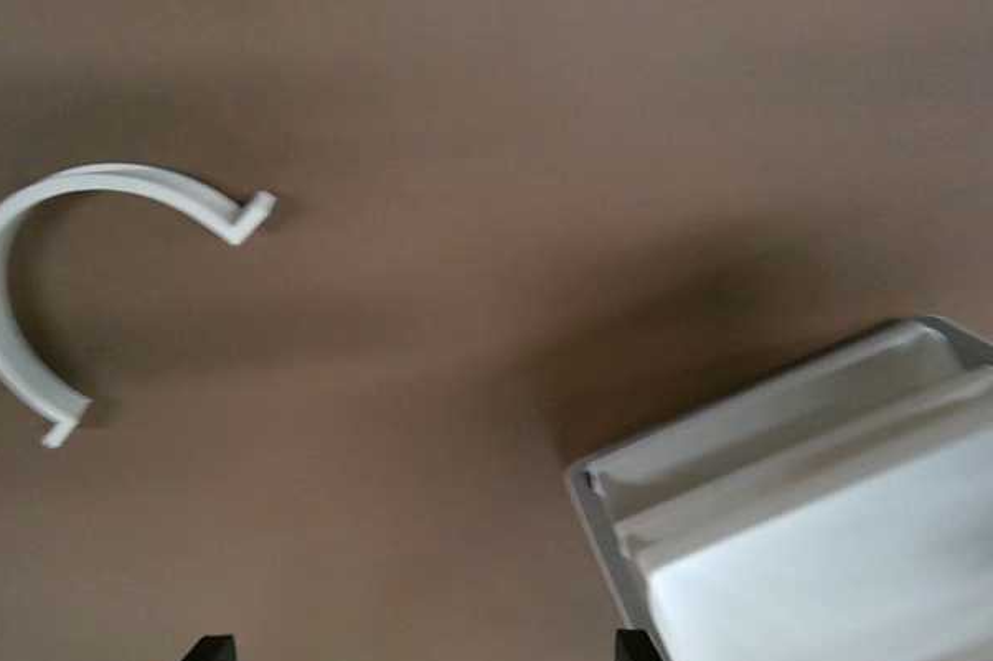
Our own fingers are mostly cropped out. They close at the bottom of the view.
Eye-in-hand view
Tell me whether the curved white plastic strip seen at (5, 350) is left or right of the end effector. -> Left.
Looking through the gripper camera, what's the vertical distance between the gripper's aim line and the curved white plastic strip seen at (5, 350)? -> 2.9 inches up.
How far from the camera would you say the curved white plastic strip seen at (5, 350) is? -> 13.5 inches.
